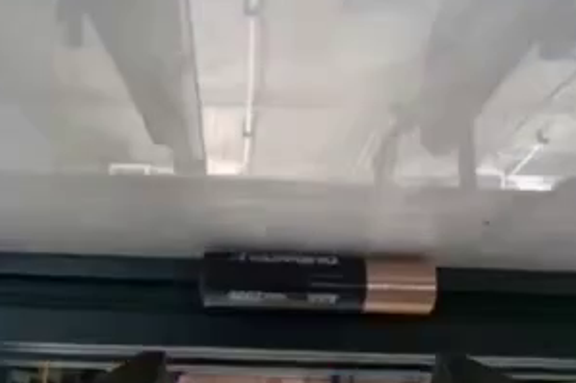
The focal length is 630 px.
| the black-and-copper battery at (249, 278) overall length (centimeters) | 4.4 |
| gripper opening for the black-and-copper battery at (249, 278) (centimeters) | 1.1 |
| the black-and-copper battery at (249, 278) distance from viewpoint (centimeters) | 11.9 |
